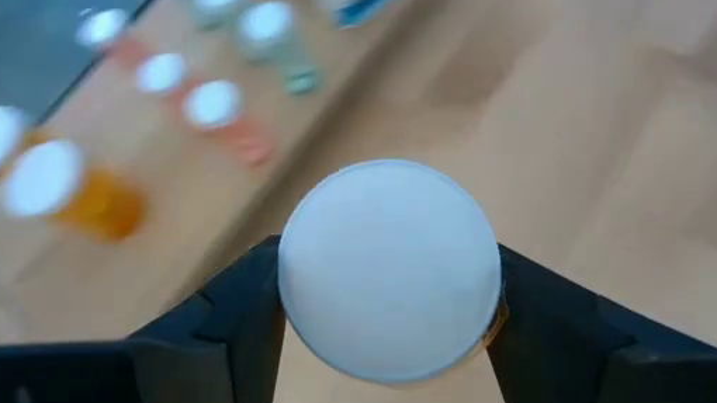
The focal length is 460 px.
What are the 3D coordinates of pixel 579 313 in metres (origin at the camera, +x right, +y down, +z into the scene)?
(0.033, 0.017, 0.070)

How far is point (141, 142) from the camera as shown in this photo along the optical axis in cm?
32.3

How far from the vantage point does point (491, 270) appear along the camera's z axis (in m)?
0.088

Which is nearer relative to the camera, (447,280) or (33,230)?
(447,280)

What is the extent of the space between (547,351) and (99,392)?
0.066m

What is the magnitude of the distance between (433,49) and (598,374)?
0.321 meters

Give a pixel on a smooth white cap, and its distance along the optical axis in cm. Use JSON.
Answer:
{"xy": [390, 271], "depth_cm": 8.9}

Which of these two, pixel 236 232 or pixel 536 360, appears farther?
pixel 236 232

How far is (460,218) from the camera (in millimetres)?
92

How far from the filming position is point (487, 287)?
87mm

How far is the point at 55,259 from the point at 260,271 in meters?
0.291

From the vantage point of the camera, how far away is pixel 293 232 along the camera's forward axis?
9.4 cm

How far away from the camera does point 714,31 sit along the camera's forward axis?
30.9 cm

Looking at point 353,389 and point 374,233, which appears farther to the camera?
point 353,389

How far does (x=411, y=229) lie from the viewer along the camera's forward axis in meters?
0.091

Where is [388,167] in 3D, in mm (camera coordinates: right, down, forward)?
(6, -7, 96)

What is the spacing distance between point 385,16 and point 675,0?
0.206 m

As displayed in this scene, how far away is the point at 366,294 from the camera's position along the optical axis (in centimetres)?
8.8
